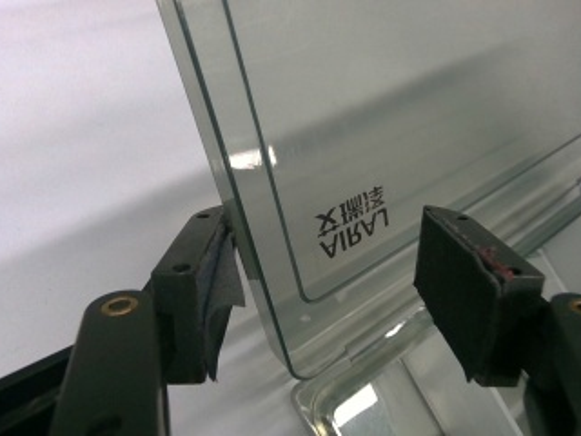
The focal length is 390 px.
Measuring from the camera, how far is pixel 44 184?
136mm

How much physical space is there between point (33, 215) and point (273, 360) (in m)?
0.098

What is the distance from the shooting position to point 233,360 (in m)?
0.140

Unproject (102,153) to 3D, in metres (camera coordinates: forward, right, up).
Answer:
(0.146, -0.070, 0.024)

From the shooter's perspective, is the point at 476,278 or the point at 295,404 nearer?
the point at 476,278

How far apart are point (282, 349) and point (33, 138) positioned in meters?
0.116

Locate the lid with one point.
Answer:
[411,117]

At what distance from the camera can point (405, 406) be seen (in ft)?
0.504

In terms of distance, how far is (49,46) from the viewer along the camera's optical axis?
0.151m

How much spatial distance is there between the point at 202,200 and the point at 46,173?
55mm

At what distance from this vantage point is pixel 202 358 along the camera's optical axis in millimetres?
73

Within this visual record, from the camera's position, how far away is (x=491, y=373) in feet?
0.241

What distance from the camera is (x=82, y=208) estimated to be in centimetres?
13.8

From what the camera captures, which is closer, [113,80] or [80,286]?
[80,286]

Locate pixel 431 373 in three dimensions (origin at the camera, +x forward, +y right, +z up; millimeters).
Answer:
(155, 55, -61)

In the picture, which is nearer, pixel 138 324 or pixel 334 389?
pixel 138 324

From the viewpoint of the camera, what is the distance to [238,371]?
5.49 inches
